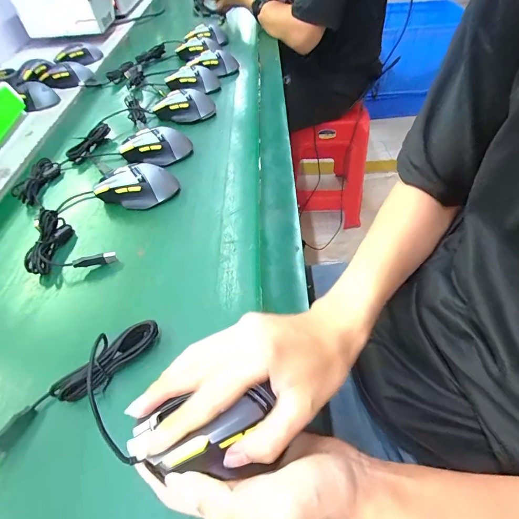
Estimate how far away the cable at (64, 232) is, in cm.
39.7
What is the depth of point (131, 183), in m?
0.443
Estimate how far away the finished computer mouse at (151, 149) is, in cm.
52.9
